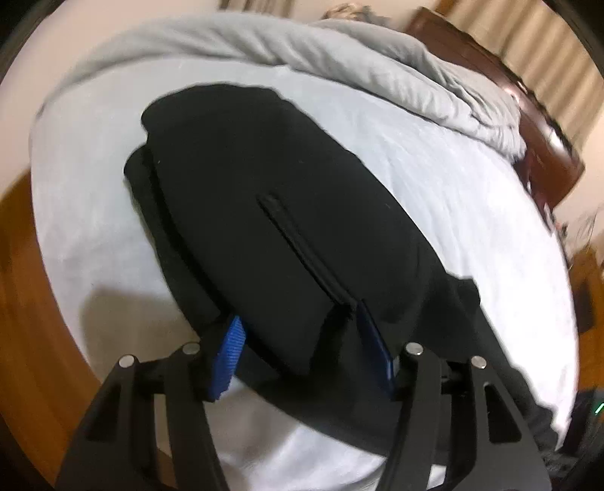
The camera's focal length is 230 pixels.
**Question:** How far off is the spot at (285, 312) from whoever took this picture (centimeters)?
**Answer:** Approx. 12.4 centimeters

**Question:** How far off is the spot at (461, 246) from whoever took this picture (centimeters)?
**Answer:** Approx. 29.7 centimeters

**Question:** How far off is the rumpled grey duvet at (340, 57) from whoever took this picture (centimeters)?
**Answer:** Approx. 38.3 centimeters

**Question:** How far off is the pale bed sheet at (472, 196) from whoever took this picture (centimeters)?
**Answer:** Approx. 41.6 centimeters

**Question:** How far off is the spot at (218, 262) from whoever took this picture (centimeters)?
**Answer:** Approx. 12.6 centimeters

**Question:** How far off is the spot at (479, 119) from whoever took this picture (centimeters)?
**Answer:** Approx. 65.2 centimeters

